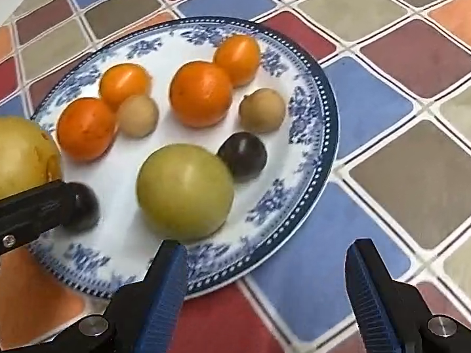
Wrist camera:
**Question:** What's the distance to the small dark fruit seen at (244,152) from the camera position? Report lengths in centimetres. Leave out the unit.
**Answer:** 21.1

**Question:** How wide should I open the fingers to get around the orange seen at (200,90)? Report lengths in centimetres. Leave out the unit.
**Answer:** 3.8

**Question:** What's the distance to the green fruit seen at (185,190) from the camera position? Report lengths in centimetres. Leave out the unit.
**Answer:** 18.1

**Question:** In this picture, how far from the camera is the plate seen at (113,255)? Report lengths in centimetres. Leave out the unit.
**Answer:** 19.9

